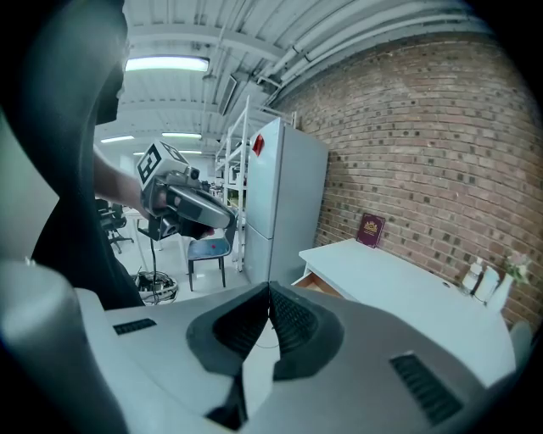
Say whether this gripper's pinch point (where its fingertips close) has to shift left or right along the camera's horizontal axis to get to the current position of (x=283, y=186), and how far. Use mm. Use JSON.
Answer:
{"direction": "right", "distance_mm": 104}

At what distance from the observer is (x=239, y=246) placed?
1.407 m

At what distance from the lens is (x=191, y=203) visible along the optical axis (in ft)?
0.540

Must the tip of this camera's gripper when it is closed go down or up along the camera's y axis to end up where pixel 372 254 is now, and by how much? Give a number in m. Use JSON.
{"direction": "down", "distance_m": 0.182}

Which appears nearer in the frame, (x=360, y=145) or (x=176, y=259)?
(x=360, y=145)

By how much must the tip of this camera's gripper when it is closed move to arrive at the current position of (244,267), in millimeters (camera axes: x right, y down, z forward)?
(-286, 538, 1333)

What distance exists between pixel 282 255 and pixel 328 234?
47.4cm

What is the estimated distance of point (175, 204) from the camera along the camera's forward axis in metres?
0.166

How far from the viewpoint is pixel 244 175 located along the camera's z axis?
1325mm

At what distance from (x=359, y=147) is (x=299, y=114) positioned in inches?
36.66

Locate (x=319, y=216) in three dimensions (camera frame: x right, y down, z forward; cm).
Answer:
(48.7, -0.5, 121.6)

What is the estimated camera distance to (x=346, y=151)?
0.911 metres

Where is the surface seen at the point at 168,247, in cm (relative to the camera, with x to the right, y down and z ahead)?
(-159.6, 47.3, 169.9)

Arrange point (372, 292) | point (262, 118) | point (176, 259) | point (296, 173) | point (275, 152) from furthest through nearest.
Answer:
point (176, 259), point (262, 118), point (296, 173), point (275, 152), point (372, 292)

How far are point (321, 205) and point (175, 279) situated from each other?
1723 millimetres

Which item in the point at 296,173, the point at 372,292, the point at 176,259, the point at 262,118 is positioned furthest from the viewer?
the point at 176,259

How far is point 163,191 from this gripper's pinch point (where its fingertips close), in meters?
0.190

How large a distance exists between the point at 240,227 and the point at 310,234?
718 mm

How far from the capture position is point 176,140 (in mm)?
3386

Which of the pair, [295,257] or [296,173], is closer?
[296,173]

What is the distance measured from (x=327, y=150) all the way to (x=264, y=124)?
2.798ft

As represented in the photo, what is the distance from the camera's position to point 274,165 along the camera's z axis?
805mm

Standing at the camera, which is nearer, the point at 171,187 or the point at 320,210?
the point at 171,187

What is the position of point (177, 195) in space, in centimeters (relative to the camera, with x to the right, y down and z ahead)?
(-13.4, -3.2, 16.3)

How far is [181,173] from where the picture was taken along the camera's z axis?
0.620ft

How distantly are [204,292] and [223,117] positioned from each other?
149.19 inches

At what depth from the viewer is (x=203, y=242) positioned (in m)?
1.236
